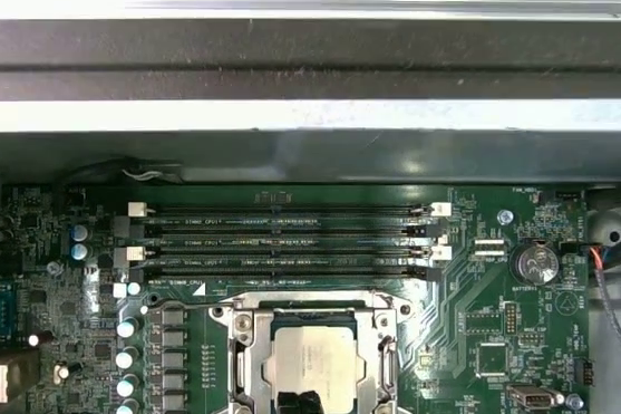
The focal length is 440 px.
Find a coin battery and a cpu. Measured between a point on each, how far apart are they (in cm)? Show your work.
Coin battery: at (535, 263), depth ≈ 21.8 cm
Cpu: at (312, 364), depth ≈ 21.3 cm
Offset in the image plane ≈ 12.2 cm
Depth offset = 21.8 - 21.3 = 0.5 cm
Straight-line distance = sqrt(offset in the image plane^2 + depth offset^2) = sqrt(12.2^2 + 0.5^2) = 12.2 cm
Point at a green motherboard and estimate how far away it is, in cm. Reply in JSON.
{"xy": [468, 308], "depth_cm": 22.3}
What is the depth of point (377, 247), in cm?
22.0
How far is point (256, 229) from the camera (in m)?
0.220
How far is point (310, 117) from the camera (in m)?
0.074
